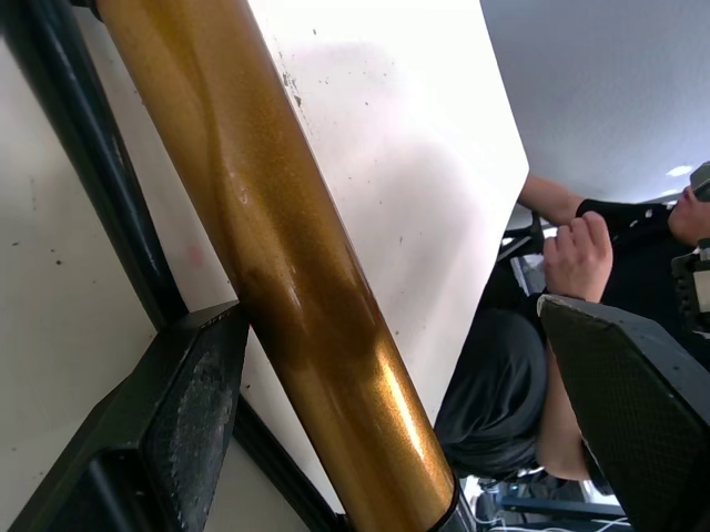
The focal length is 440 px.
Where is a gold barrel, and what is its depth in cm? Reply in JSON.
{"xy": [195, 54], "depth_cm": 8.0}
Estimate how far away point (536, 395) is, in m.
0.625
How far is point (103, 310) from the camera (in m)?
0.088
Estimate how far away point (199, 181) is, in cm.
8.4
